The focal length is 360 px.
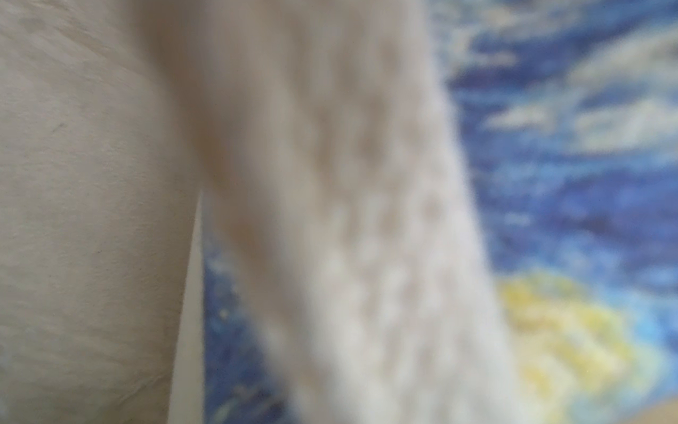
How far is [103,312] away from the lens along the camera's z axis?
4.19 inches

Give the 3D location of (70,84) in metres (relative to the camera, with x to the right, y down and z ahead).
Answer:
(-0.082, -0.037, 0.114)

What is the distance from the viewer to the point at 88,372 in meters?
0.102

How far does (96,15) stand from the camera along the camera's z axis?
0.122m

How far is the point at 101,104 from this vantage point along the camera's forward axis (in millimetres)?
117

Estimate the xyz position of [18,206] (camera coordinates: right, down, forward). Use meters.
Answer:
(-0.087, -0.001, 0.101)

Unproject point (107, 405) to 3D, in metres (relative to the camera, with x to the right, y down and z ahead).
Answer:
(-0.064, 0.051, 0.103)

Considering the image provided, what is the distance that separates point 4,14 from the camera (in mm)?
108

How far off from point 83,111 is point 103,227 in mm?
34

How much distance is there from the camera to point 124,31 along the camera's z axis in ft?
0.412

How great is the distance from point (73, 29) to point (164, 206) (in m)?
0.059

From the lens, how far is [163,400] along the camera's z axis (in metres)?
0.110

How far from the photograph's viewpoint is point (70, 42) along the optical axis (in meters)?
0.116

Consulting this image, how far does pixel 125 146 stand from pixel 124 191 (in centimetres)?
1.4

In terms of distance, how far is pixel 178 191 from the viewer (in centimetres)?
12.5

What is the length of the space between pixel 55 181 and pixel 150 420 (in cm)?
7.0
